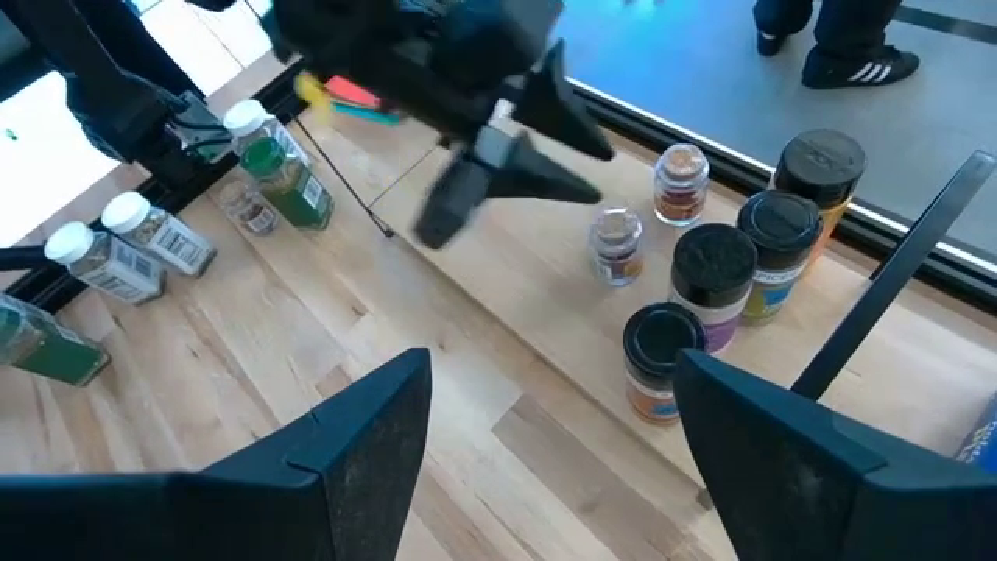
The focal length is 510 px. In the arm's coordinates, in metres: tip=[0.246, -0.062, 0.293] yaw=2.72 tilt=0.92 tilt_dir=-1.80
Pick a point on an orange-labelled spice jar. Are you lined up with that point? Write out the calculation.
Orange-labelled spice jar: pixel (662, 329)
Where the gripper would land if it went straight down: (625, 517)
Error right in the picture ≈ 0.035 m
Error up in the picture ≈ 0.078 m
Picture right, in the arm's axes = (cos(yaw), sin(yaw)) = (cos(2.72), sin(2.72)) = (-0.912, 0.409)
Picture up, in the arm's axes = (-sin(yaw), cos(yaw)) = (-0.409, -0.912)
Move = error right × picture right + error up × picture up = 0.035 × (-0.912, 0.409) + 0.078 × (-0.409, -0.912) = (-0.064, -0.057) m
New position = tip + move = (0.246, -0.062) + (-0.064, -0.057) = (0.182, -0.119) m
Distance to move = √((-0.064)² + (-0.057)²) = 0.086 m
Lined up (within 0.02 m)? 0.086 ≥ 0.02, so no
